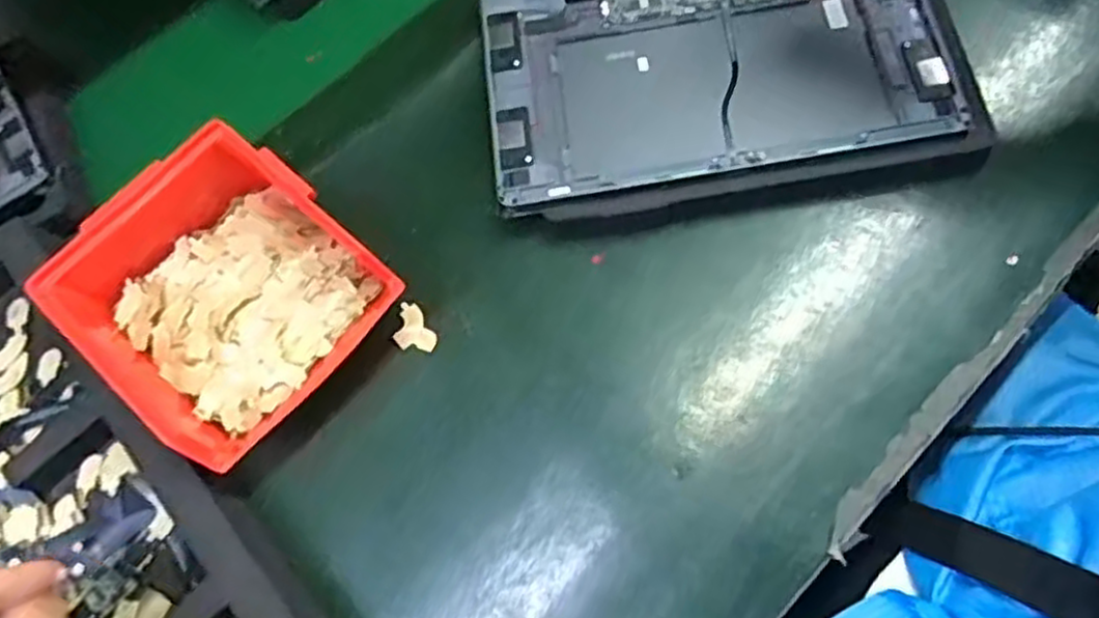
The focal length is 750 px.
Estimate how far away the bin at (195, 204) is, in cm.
38.4
